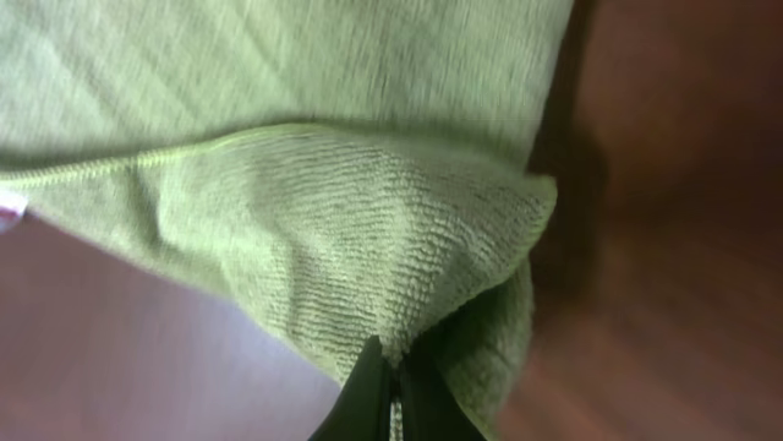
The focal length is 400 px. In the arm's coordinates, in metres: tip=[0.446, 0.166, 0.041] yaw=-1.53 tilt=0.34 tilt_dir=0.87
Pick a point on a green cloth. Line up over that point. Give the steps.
Green cloth: at (282, 191)
Spot straight below the gripper: (424, 287)
Error right in the picture ≈ -0.052 m
Error up in the picture ≈ 0.034 m
Picture right, in the arm's axes = (cos(yaw), sin(yaw)) = (cos(-1.53), sin(-1.53)) = (0.041, -0.999)
Picture up, in the arm's axes = (-sin(yaw), cos(yaw)) = (0.999, 0.041)
Move = error right × picture right + error up × picture up = -0.052 × (0.041, -0.999) + 0.034 × (0.999, 0.041) = (0.032, 0.053) m
Goal = tip + move = (0.446, 0.166) + (0.032, 0.053) = (0.478, 0.219) m
Distance to move = √(0.032² + 0.053²) = 0.062 m
Lined up before moving (within 0.02 m)? 0.062 ≥ 0.02, so no
